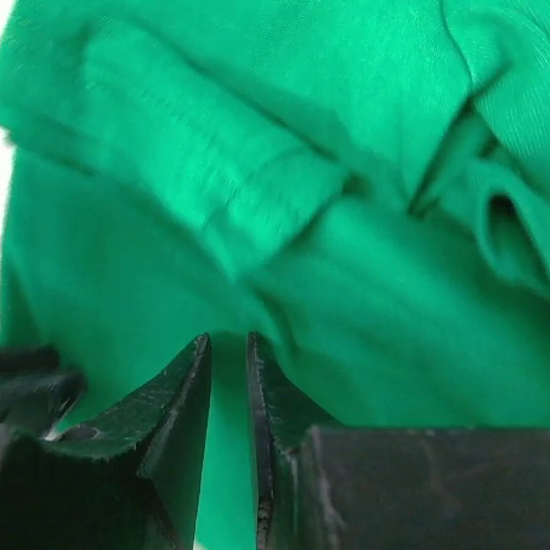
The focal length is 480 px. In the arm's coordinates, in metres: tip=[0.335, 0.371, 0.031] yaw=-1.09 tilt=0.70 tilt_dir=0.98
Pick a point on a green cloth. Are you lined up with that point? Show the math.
Green cloth: pixel (368, 316)
Where the gripper would land, going straight down: (231, 344)
Gap right in the image ≈ 0.043 m
Gap up in the image ≈ 0.017 m
Image right, in the arm's axes = (cos(yaw), sin(yaw)) = (cos(-1.09), sin(-1.09)) = (0.462, -0.887)
Image up, in the arm's axes = (-sin(yaw), cos(yaw)) = (0.887, 0.462)
Move = gap right × image right + gap up × image up = 0.043 × (0.462, -0.887) + 0.017 × (0.887, 0.462) = (0.035, -0.030) m
New position = tip + move = (0.335, 0.371) + (0.035, -0.030) = (0.370, 0.341) m
Length of the move = √(0.035² + (-0.030)²) = 0.046 m
Lined up (within 0.02 m)? 0.046 ≥ 0.02, so no
